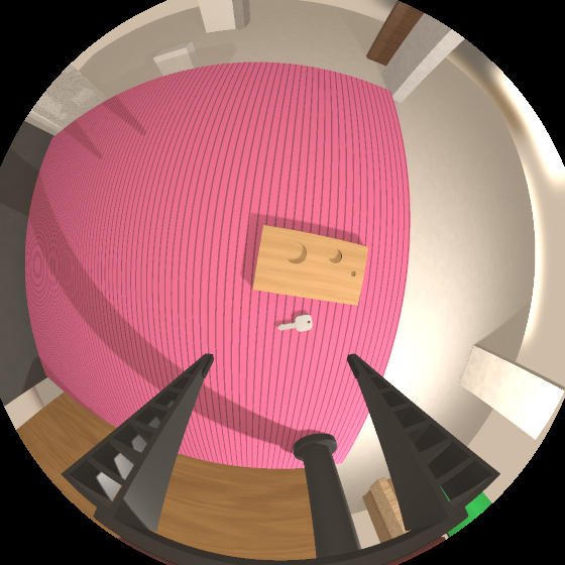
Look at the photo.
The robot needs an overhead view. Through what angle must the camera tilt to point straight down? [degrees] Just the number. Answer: 7
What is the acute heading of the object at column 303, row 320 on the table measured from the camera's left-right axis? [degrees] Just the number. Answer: 10
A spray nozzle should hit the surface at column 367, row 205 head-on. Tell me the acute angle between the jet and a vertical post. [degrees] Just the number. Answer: 0
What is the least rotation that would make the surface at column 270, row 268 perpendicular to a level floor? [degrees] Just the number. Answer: 90
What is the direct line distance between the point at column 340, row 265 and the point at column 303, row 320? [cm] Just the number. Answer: 9
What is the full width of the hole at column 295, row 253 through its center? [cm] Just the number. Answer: 3
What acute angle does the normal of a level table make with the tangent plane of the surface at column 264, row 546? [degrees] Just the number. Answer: 0
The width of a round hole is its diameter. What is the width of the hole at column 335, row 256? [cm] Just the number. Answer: 2
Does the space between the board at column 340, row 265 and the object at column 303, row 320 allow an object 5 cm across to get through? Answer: No
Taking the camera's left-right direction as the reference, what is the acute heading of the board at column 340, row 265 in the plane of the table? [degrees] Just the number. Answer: 10
